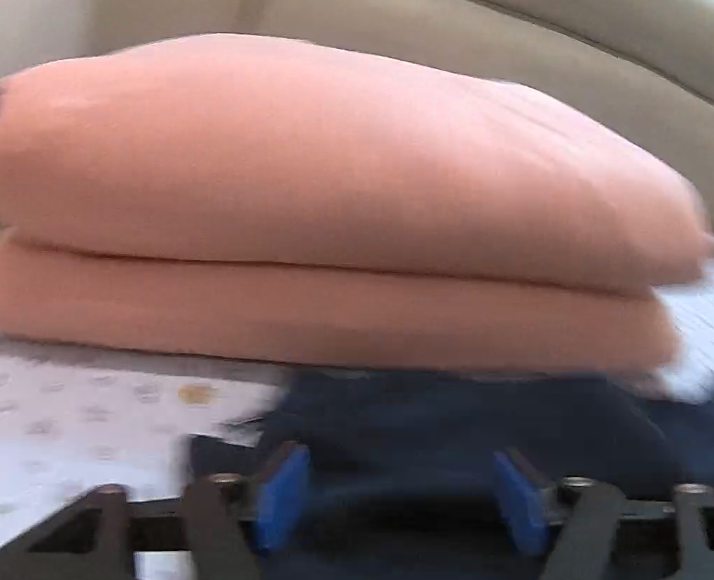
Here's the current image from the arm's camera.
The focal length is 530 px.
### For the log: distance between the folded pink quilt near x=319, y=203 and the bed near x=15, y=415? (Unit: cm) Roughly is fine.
24 cm

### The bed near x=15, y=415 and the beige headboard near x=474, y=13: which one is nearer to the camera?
the bed

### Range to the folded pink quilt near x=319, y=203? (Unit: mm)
336 mm

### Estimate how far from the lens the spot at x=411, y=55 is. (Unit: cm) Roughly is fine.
85 cm

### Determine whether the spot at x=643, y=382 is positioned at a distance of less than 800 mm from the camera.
yes

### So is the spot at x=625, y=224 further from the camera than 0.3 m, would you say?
yes

